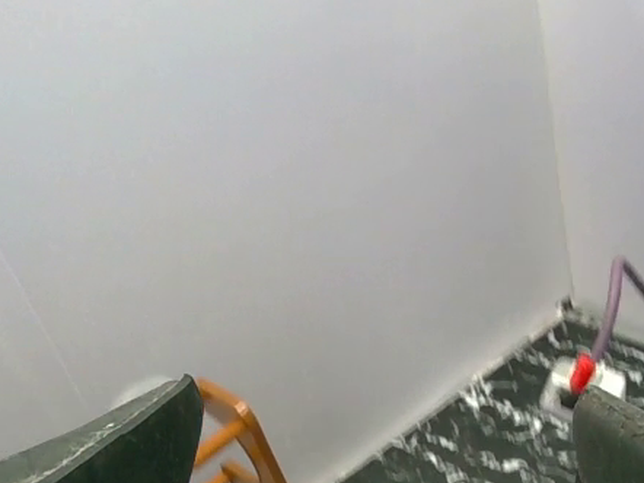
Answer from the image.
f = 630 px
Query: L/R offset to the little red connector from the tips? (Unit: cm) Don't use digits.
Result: right by twelve centimetres
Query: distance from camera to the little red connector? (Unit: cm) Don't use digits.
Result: thirty-nine centimetres
